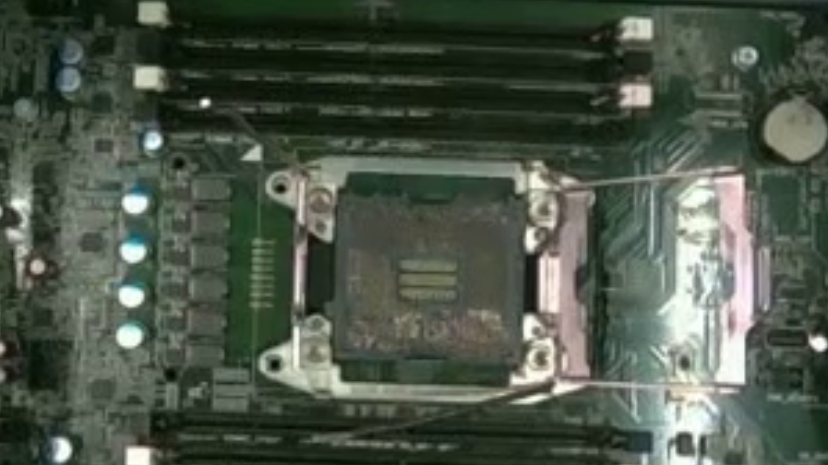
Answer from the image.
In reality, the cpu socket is 8.7 centimeters wide.
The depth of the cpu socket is 34.4 centimeters.
